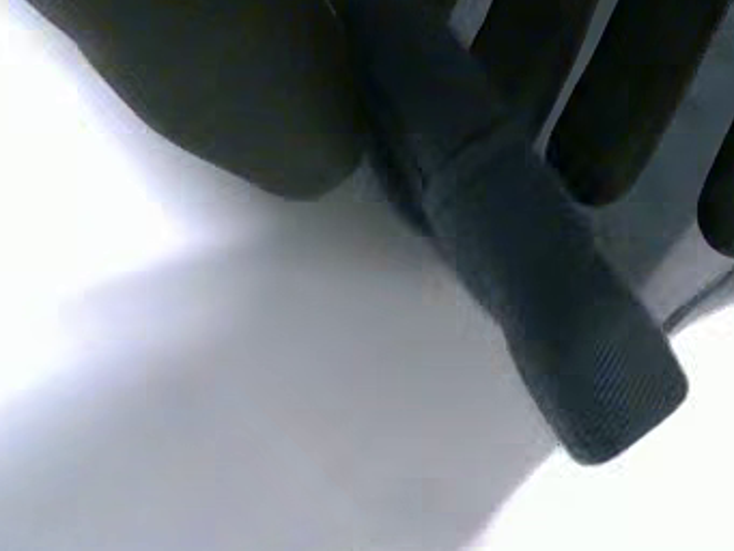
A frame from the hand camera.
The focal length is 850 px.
(1) distance from camera to pixel (405, 390)? In centimeters, please. No need to be exact.
Solution: About 20 centimetres.
(2) What's the camera's distance to pixel (20, 102)? In centimeters, please. No need to be exact.
Solution: Its depth is about 20 centimetres.
(3) What's the distance from my viewpoint to pixel (272, 433)? In centimeters, please. No need to be exact.
Solution: Somewhere near 18 centimetres.
(4) Could you check if pixel (556, 532) is closer to the camera than 35 centimetres?
Solution: yes
(5) Given 10 centimetres, is pixel (351, 418) nearer the camera than that?
Solution: no
(6) please estimate depth for pixel (332, 412)
In centimeters, please. No need to be exact.
Solution: 19 centimetres.
(7) Calculate the distance from pixel (556, 532) to pixel (272, 433). In centimeters, please. No need to be exact.
Solution: About 7 centimetres, straight-line.
(8) Estimate how far from the lens pixel (102, 257) is. In centimeters, please. No need to be exact.
Solution: Depth: 19 centimetres.
